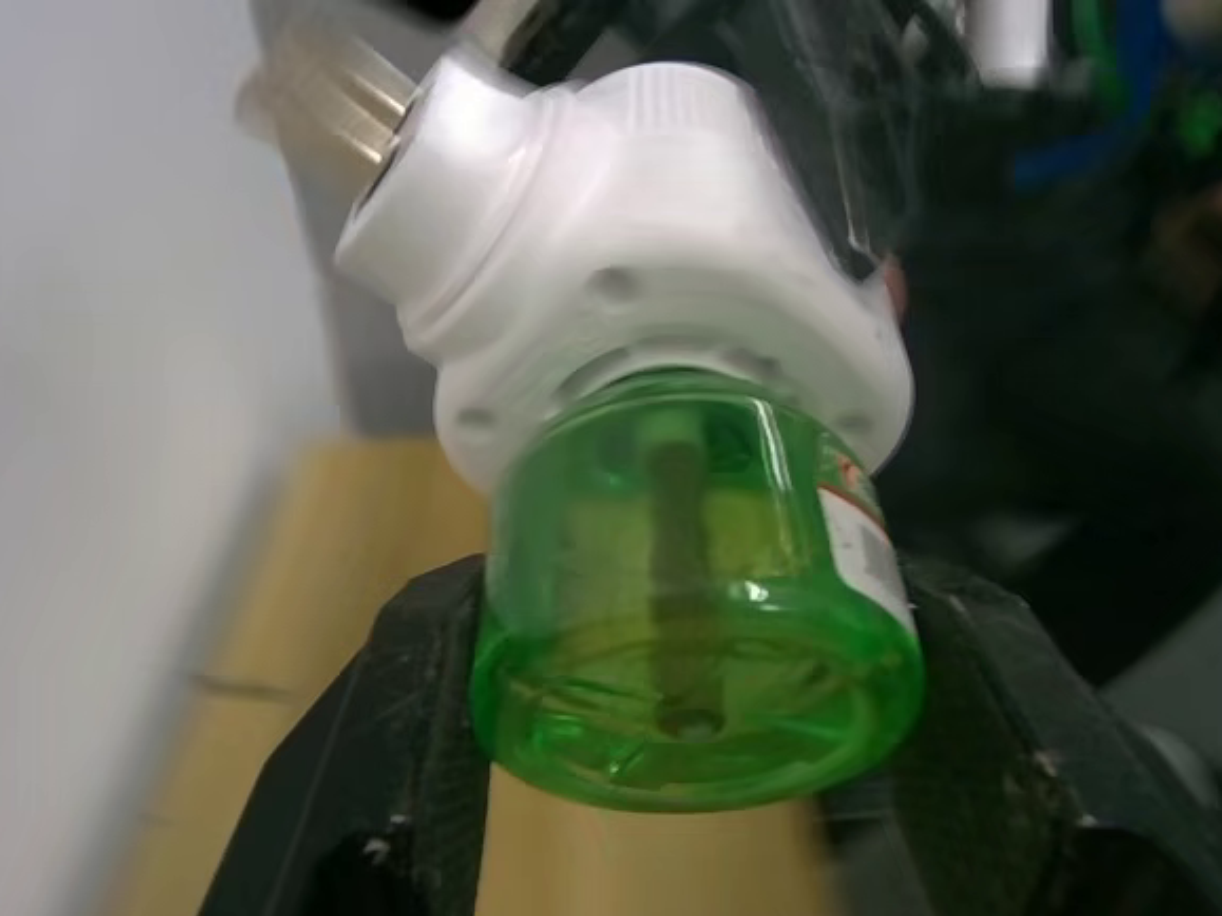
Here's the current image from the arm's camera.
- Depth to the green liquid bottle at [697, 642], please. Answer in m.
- ~0.069 meters.
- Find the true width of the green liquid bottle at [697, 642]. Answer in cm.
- ~3.8 centimeters.
